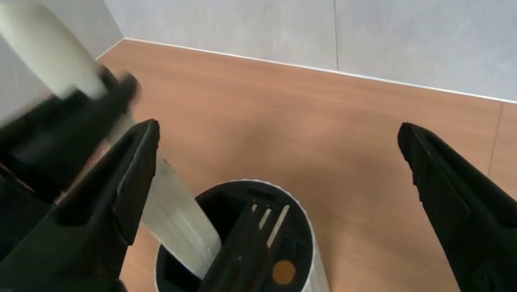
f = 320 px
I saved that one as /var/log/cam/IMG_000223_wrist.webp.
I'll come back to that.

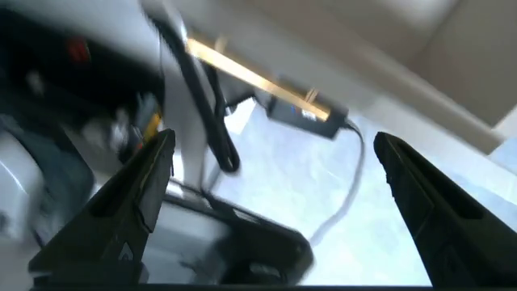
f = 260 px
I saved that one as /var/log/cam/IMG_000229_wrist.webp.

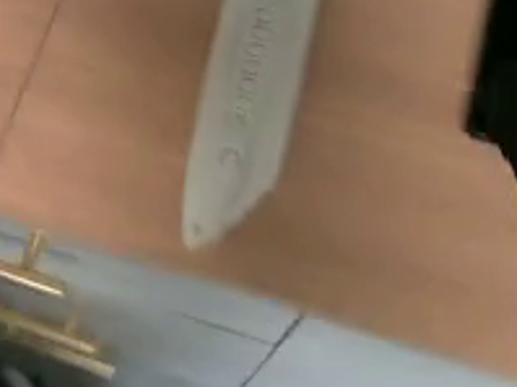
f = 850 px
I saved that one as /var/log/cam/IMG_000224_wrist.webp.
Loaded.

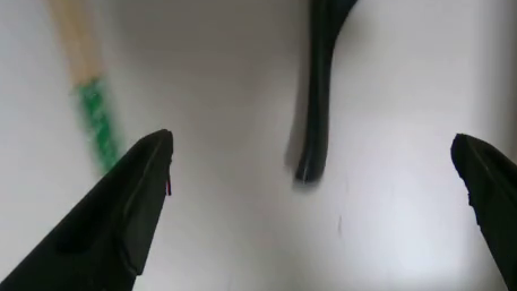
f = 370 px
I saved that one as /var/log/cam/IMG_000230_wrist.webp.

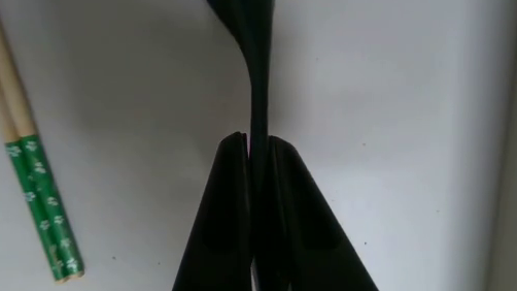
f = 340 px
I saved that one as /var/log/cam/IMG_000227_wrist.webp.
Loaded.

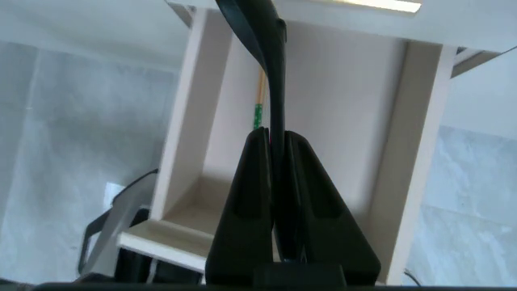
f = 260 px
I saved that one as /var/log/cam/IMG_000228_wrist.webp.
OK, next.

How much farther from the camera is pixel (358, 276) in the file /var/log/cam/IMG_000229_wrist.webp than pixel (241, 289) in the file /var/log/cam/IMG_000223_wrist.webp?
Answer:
0.795 m
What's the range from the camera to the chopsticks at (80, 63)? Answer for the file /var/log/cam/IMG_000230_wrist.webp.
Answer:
0.202 m
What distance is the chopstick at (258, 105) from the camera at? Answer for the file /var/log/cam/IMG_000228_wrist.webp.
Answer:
0.512 m
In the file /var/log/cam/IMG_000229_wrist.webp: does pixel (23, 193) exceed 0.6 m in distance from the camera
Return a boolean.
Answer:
false
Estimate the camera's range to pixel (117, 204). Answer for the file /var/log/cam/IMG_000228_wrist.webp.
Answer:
0.742 m
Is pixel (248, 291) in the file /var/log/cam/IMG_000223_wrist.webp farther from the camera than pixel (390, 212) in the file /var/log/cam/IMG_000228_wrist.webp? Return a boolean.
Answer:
false
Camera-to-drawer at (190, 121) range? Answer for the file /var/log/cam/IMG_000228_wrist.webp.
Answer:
0.421 m
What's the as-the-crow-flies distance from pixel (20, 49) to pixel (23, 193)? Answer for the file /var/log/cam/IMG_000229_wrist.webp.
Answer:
0.249 m
